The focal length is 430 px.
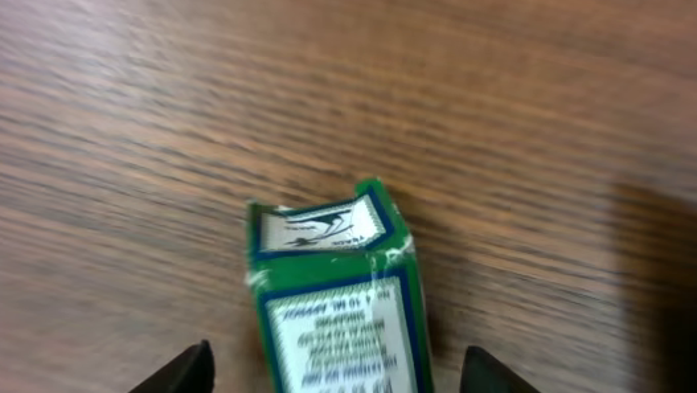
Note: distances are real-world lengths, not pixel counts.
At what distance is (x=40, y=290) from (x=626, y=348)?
0.15 meters

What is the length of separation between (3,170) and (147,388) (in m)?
0.07

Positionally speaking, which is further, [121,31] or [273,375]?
[121,31]

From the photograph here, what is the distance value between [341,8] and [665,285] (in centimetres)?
9.9

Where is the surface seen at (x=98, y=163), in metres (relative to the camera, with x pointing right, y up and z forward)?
(-0.062, 0.008, 0.104)

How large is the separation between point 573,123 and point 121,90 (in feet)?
0.35

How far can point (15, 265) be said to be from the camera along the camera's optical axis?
106mm

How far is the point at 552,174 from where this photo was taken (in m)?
0.10

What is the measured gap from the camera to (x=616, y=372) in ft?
0.34

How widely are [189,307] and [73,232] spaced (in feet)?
0.12

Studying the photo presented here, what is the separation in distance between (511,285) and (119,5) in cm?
11.4

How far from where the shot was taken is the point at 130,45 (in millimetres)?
102

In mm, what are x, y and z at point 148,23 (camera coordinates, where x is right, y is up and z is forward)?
(-48, 41, 101)

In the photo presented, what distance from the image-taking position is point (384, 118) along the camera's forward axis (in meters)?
0.10

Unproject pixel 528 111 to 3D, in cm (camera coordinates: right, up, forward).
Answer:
(4.1, 1.9, 9.9)

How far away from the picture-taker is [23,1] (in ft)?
0.34

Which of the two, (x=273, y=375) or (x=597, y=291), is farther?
(x=597, y=291)

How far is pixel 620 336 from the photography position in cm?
10.1

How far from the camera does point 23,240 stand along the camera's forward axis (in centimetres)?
10.6

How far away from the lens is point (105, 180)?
104 millimetres
